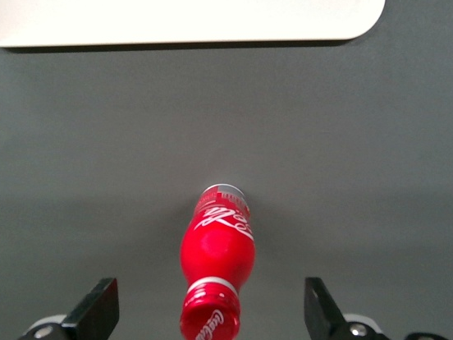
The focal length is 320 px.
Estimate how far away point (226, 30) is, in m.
0.291
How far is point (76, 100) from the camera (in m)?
0.302
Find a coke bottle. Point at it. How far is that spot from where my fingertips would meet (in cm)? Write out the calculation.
Where the fingertips would meet: at (207, 283), depth ≈ 15.5 cm
Coke bottle: at (217, 248), depth ≈ 18.8 cm
Ahead = object depth - fingertip depth = 18.8 - 15.5 = 3.3 cm
Right of the fingertips ≈ 0.4 cm
Down from the fingertips ≈ -0.9 cm
Straight-line distance = √(ahead² + right² + down²) = √(3.3² + 0.4² + (-0.9)²) = 3.4 cm
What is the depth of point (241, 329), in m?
0.352
